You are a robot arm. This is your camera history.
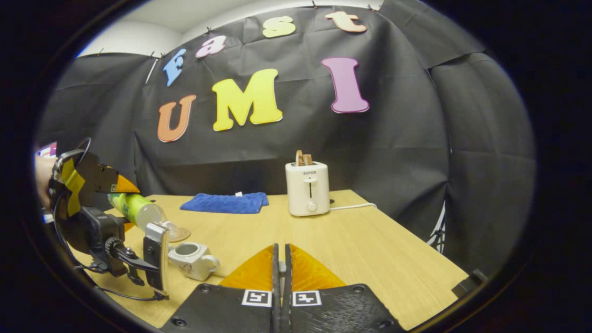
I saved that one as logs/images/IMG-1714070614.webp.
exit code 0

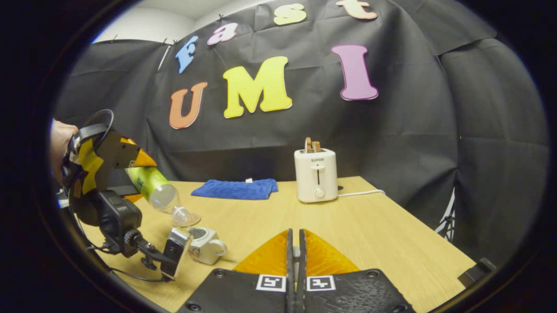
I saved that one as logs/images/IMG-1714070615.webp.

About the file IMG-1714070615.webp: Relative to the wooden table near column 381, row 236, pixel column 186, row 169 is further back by 0.736 m.
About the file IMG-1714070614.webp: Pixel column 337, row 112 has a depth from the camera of 0.677 m.
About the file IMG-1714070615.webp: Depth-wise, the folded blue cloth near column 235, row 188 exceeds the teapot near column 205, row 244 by 0.474 m.
